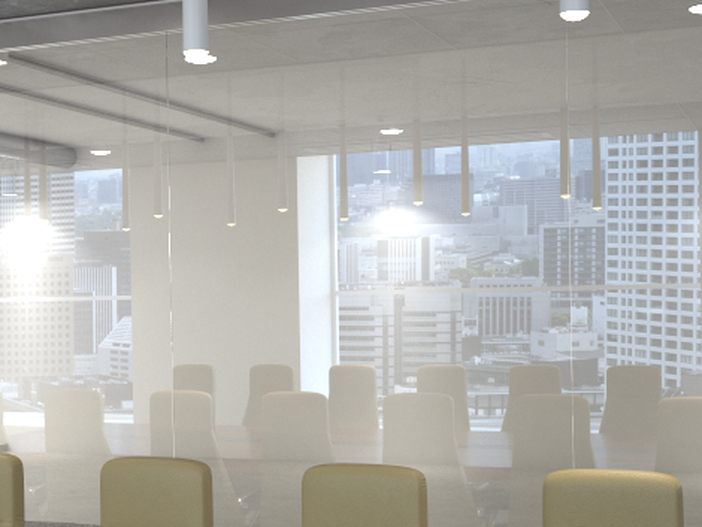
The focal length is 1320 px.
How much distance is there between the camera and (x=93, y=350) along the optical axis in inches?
268

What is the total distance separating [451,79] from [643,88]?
33.8 inches

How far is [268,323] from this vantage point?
256 inches

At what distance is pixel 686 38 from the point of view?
589 cm

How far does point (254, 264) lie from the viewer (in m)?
6.53

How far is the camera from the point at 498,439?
20.1 ft

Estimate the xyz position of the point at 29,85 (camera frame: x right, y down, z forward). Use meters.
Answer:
(-1.71, -0.95, 6.97)

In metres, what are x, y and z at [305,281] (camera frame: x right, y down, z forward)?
(-0.22, 0.09, 6.44)

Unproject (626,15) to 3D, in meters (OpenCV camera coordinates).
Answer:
(1.20, -1.09, 5.98)

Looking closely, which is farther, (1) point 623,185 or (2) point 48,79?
(2) point 48,79

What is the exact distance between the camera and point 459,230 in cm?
620

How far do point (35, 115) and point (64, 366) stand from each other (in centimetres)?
134

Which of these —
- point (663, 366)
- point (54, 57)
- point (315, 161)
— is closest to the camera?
point (663, 366)

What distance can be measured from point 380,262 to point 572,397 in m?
1.09

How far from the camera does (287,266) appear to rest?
6.47m

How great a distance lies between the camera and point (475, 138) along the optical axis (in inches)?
243

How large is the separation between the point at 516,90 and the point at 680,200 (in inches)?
34.8

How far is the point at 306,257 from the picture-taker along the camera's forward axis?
6437 millimetres

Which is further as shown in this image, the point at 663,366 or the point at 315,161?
the point at 315,161

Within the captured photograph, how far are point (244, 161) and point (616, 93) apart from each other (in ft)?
5.92

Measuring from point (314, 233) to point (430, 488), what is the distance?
4.39 ft

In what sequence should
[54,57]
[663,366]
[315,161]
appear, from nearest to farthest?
[663,366] < [315,161] < [54,57]
